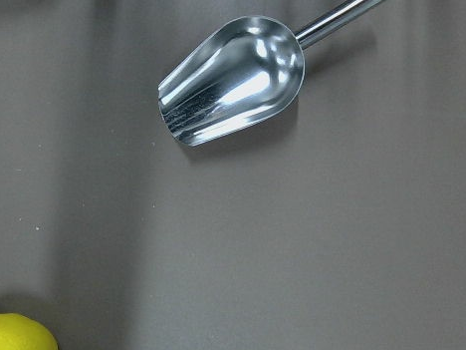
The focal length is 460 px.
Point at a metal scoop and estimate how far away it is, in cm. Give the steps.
Position in the image: (242, 75)
Opposite edges: (258, 16), (297, 94)
Span in the image = √((297 - 258)² + (94 - 16)²) = 87 px
True span ≈ 8.1 cm
Depth = focal length × true span / span in the image = 460 × 8.1 / 87 = 42.8 cm
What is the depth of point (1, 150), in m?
0.468
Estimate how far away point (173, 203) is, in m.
0.458
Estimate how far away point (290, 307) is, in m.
0.446
